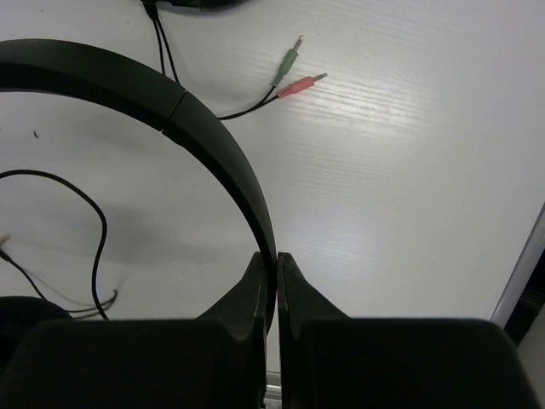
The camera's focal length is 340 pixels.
The distance from the camera to the headphones at (128, 78) is 9.1 centimetres.
Point (55, 198) lies at roughly 32.7 centimetres from the camera.
Between point (322, 78) and point (82, 287), the more distant from the lens is point (82, 287).
Relative to the camera, point (96, 214) is deeper than point (147, 47) by 4.9 centimetres.
The estimated depth of point (496, 134) from the camera is 31.2 centimetres.
Between point (82, 287) and the headphones at (128, 78), the distance is 34.3 centimetres.
